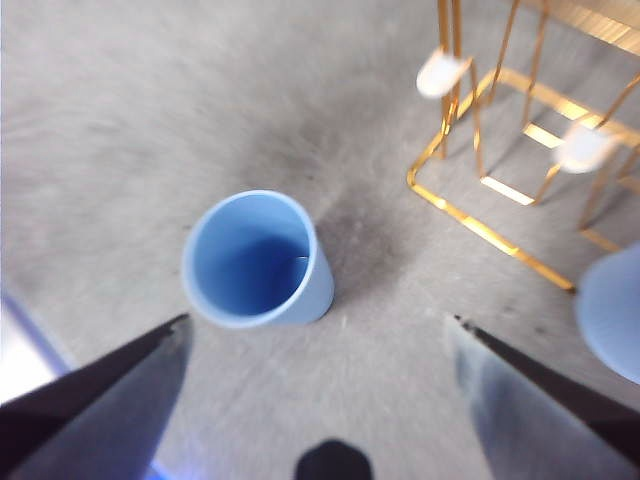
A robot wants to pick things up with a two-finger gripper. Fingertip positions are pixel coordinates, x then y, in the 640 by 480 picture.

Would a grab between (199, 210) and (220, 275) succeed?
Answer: No

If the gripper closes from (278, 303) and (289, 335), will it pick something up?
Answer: Yes

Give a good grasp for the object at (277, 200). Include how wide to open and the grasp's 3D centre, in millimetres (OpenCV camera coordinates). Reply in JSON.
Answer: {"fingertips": [[202, 318], [336, 288]], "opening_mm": 90, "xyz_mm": [-38, 41, 283]}

